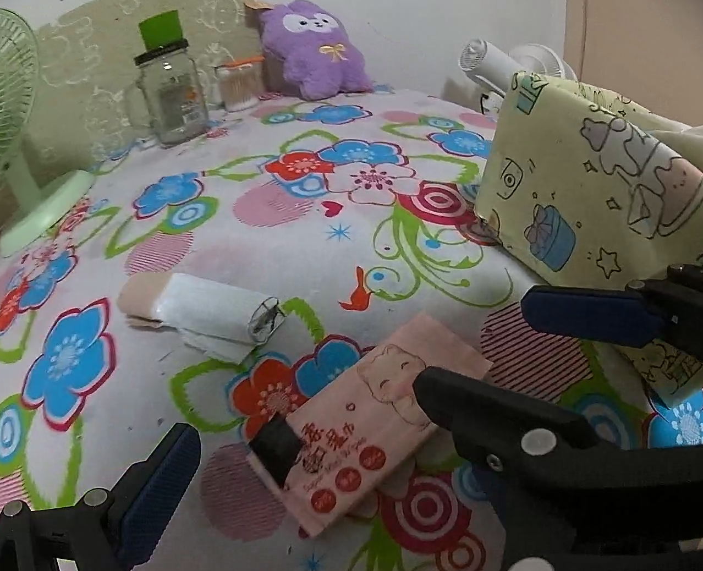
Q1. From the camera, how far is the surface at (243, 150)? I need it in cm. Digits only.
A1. 31.5

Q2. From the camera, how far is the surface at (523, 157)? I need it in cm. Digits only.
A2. 13.7

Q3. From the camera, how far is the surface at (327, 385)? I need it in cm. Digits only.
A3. 12.1

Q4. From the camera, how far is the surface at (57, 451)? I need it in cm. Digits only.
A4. 10.4

